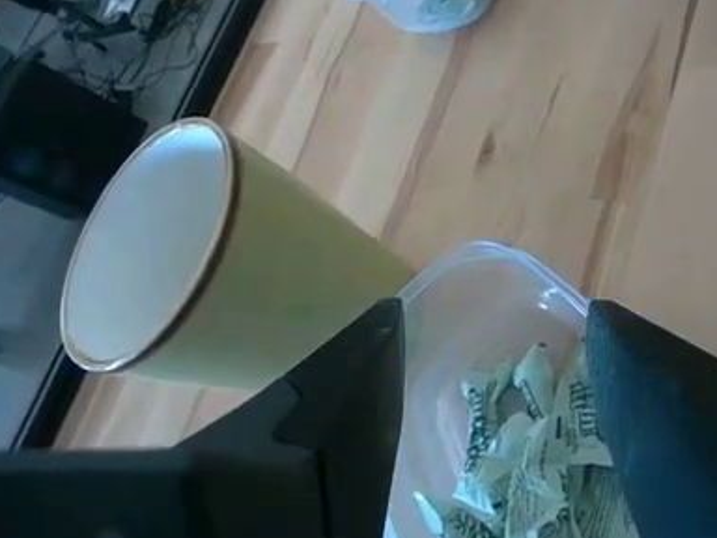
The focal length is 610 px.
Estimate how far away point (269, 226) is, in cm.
20.3
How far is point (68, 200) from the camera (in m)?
2.317
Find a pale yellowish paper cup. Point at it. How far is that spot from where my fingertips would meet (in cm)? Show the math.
Where the fingertips would meet: at (498, 326), depth ≈ 11.0 cm
Pale yellowish paper cup: at (226, 271), depth ≈ 18.8 cm
Ahead = object depth - fingertip depth = 18.8 - 11.0 = 7.8 cm
Right of the fingertips ≈ -7.7 cm
Down from the fingertips ≈ -0.3 cm
Distance = sqrt(ahead^2 + right^2 + down^2) = sqrt(7.8^2 + (-7.7)^2 + (-0.3)^2) = 11.0 cm
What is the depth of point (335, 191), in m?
0.349
